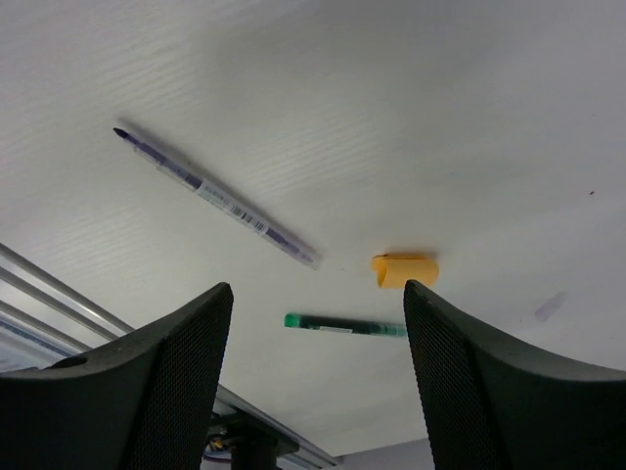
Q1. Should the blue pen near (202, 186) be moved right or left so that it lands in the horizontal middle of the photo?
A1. right

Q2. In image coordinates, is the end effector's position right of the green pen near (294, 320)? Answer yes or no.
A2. yes

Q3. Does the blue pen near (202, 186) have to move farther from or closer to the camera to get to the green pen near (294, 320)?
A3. farther

